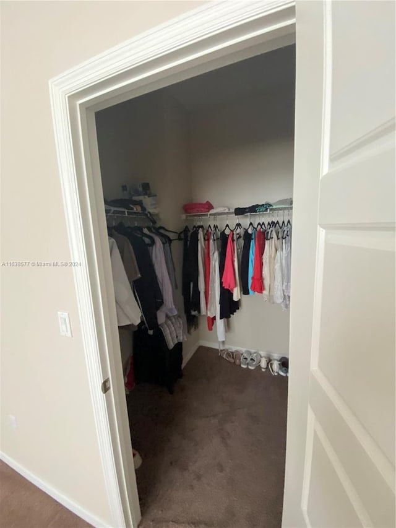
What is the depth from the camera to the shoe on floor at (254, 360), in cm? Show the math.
Edges: (257, 352), (251, 369)
Actual size across the view ≈ 20.7 cm
Apparent size = √((257 - 251)² + (369 - 352)²) = 18 px
Focal length ≈ 220 px
Distance from the camera = focal length · actual size / apparent size = 220 · 20.7 / 18 = 253.0 cm
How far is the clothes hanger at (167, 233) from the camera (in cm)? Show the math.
Edges: (155, 229), (182, 236)
Actual size across the view ≈ 29.2 cm
Apparent size = √((182 - 155)² + (236 - 229)²) = 28 px
Distance from the camera = focal length · actual size / apparent size = 220 · 29.2 / 28 = 229.4 cm
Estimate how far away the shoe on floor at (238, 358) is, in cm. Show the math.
Edges: (238, 350), (237, 365)
Actual size across the view ≈ 17.7 cm
Apparent size = √((238 - 237)² + (365 - 350)²) = 15 px
Distance from the camera = focal length · actual size / apparent size = 220 · 17.7 / 15 = 259.6 cm
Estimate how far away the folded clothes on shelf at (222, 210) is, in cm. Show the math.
Edges: (209, 212), (232, 211)
Actual size across the view ≈ 25.0 cm
Apparent size = √((232 - 209)² + (212 - 211)²) = 23 px
Distance from the camera = focal length · actual size / apparent size = 220 · 25.0 / 23 = 239.1 cm
